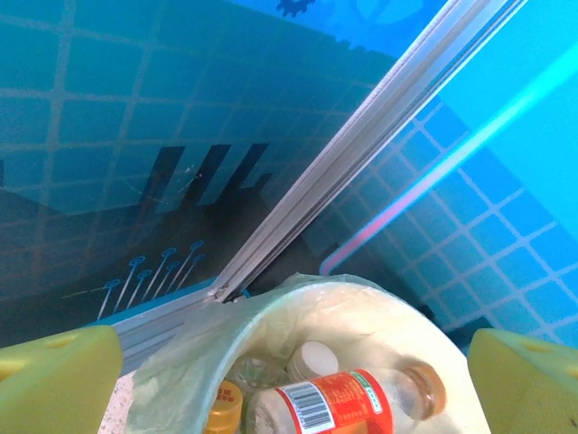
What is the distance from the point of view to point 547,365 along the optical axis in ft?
0.225

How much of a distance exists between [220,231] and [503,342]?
1.216 ft

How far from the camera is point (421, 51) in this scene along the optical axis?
1.016 feet

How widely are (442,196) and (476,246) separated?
2.32 inches

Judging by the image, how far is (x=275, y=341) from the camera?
28.0 centimetres

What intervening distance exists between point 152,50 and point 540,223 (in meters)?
0.332

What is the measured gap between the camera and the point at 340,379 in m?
0.250

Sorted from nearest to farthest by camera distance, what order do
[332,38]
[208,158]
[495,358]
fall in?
[495,358]
[332,38]
[208,158]

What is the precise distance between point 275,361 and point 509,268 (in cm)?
23.4

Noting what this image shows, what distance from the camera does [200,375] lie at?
17.1 centimetres

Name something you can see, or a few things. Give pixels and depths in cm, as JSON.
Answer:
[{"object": "topmost red-label bottle", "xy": [334, 402], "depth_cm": 22.9}]

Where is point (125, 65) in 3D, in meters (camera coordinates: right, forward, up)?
(-0.083, 0.178, 0.077)

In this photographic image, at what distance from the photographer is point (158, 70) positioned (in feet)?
0.628

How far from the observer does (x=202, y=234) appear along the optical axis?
405 millimetres

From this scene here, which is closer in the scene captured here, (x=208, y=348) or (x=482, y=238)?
(x=208, y=348)

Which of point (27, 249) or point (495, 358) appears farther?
point (27, 249)

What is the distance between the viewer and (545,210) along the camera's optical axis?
303mm

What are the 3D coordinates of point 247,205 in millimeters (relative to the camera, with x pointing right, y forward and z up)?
(-47, 405, 12)
